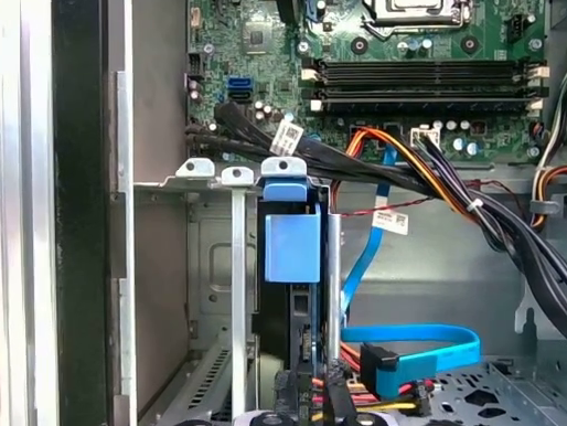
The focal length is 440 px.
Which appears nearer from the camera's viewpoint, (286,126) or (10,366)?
(286,126)

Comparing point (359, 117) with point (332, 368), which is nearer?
point (332, 368)

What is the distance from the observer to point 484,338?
32.0 centimetres

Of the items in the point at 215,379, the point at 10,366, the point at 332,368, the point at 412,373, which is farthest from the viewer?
the point at 10,366

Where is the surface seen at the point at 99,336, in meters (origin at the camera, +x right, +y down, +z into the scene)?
(-0.066, 0.045, 0.157)

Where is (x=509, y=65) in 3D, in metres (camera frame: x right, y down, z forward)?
(0.150, -0.098, 0.290)

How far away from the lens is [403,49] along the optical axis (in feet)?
0.984

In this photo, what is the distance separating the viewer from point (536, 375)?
0.302 meters

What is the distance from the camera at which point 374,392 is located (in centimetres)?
14.2

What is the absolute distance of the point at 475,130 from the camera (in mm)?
294

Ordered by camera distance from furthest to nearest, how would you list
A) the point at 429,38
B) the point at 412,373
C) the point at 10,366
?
the point at 10,366 > the point at 429,38 > the point at 412,373

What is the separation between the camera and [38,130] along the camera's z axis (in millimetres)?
338

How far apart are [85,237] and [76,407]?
63 mm

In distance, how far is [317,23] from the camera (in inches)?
11.89

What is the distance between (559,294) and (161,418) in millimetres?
198

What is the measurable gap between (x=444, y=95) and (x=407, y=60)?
1.37 inches

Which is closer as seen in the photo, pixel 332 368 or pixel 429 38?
pixel 332 368

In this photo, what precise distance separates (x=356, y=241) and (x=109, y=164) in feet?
0.671

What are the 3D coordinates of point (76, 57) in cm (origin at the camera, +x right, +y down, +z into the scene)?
(-7.3, -5.5, 15.4)

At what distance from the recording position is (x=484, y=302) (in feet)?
1.051

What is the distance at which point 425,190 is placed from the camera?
255mm

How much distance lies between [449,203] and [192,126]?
0.168 metres

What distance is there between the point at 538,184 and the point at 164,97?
24.3 centimetres
